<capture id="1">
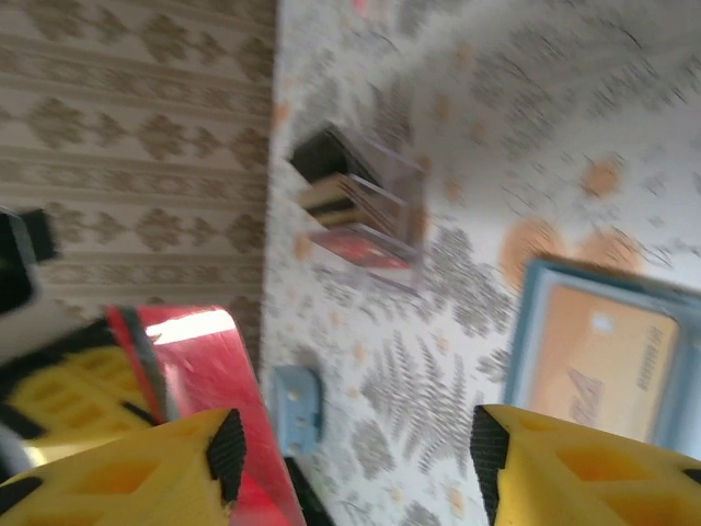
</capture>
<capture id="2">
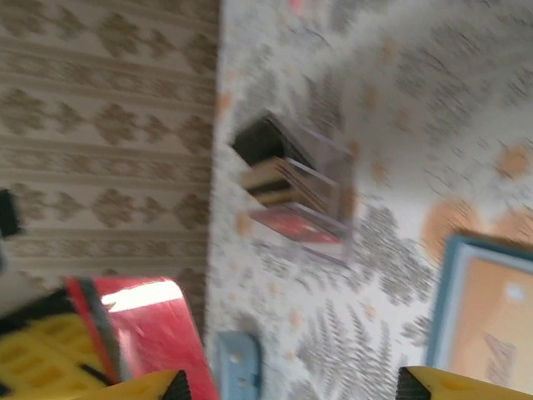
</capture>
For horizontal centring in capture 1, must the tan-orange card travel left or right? left
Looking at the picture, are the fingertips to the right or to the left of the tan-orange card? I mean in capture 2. left
